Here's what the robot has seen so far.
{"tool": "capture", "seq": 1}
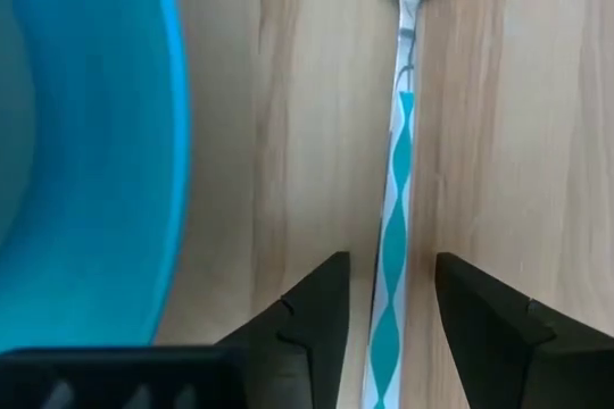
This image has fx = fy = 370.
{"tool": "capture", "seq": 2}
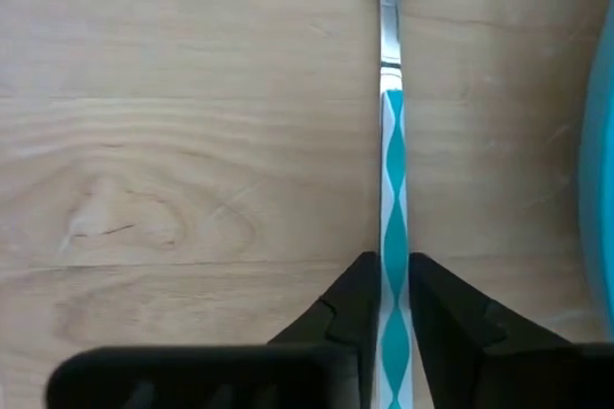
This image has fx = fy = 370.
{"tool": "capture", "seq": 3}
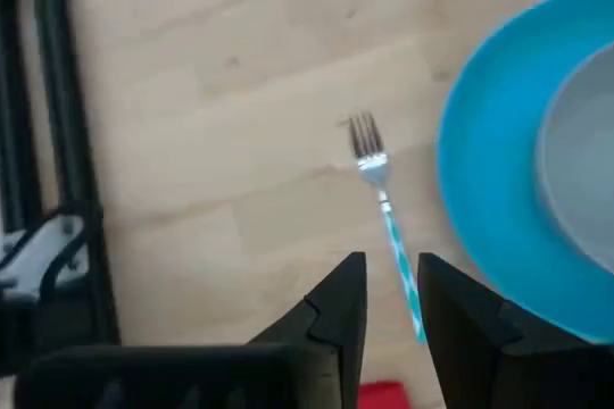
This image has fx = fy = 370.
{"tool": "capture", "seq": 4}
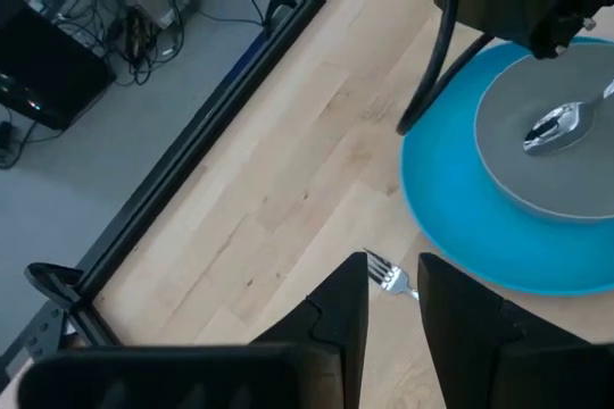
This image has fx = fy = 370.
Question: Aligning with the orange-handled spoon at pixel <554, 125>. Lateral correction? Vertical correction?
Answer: right by 6.4 inches and up by 0.5 inches

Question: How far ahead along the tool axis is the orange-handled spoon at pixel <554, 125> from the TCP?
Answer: approx. 9.5 inches

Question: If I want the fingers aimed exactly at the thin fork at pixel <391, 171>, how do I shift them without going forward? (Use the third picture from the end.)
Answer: left by 0.1 inches and up by 1.2 inches

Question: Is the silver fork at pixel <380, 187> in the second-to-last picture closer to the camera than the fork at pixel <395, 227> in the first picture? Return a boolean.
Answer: false

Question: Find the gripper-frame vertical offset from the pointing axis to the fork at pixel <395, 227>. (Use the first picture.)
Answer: up by 0.6 inches

